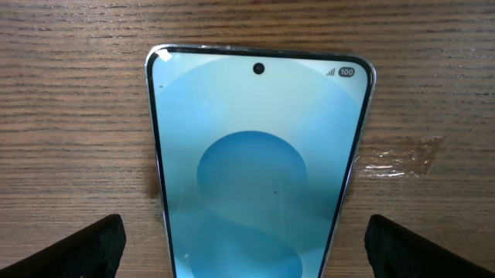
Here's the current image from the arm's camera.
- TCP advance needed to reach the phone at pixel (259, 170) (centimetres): 0.7
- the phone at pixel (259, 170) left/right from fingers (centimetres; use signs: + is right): +0.5
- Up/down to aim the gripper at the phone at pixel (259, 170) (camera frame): up
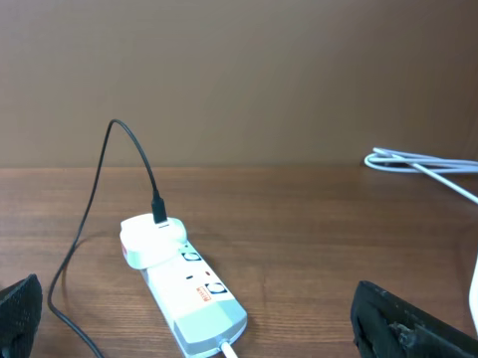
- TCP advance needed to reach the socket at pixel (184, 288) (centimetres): 16.7
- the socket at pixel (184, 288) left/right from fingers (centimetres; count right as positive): -1.3
